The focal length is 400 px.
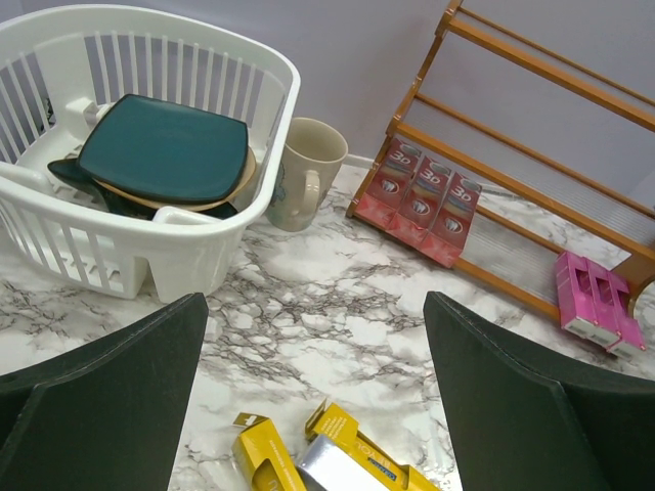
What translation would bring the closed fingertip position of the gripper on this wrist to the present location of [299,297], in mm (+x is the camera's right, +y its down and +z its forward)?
(-34, 42, 371)

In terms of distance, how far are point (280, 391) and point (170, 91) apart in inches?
19.50

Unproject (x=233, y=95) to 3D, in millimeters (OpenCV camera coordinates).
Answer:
(-154, -248, 638)

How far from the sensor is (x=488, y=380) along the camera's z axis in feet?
0.298

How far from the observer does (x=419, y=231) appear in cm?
58.7

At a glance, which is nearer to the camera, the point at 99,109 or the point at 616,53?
the point at 99,109

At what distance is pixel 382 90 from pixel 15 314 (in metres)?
0.594

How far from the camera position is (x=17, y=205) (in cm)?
32.2

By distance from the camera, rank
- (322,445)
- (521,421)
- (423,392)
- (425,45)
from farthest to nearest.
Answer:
(425,45) → (423,392) → (322,445) → (521,421)

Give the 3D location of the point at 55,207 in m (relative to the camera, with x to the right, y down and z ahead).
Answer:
(-0.214, -0.034, 0.310)

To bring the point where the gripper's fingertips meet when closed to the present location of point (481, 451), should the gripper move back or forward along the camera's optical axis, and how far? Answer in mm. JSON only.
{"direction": "back", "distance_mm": 54}

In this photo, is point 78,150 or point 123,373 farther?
point 78,150

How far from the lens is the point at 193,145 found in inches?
20.63

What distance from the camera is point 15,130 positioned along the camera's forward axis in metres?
0.479

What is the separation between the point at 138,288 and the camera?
0.429 m

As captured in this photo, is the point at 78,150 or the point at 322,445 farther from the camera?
the point at 78,150

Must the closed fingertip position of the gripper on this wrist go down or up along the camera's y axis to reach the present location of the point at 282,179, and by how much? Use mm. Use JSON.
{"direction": "up", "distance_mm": 110}

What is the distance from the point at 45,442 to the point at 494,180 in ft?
1.887

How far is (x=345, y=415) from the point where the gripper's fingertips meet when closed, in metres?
0.294

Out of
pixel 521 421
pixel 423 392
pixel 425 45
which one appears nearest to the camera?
pixel 521 421

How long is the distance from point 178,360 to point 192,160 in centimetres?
43.2

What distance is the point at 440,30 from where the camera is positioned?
504 millimetres

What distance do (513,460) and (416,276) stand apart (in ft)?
1.760

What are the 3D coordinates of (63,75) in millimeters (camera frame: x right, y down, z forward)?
(-350, -230, 521)

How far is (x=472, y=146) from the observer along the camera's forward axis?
0.650m

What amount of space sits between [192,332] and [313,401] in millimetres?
335

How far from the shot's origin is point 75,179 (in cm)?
45.4
